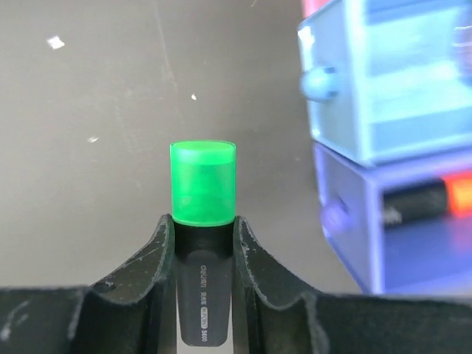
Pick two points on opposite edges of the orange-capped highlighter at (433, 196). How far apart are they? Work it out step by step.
True span ≈ 2.5 cm
Edge pixels: (431, 180), (437, 216)
Apparent span = √((437 - 431)² + (216 - 180)²) = 36 px
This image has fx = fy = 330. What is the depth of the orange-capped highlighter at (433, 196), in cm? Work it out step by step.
Distance = focal length × true span / apparent span = 330 × 2.5 / 36 = 22.9 cm
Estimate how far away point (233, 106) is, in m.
0.213
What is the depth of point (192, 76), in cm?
20.8
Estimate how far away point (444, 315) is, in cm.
3.2
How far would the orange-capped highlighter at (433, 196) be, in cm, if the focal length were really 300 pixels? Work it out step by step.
Distance = focal length × true span / apparent span = 300 × 2.5 / 36 = 20.8 cm
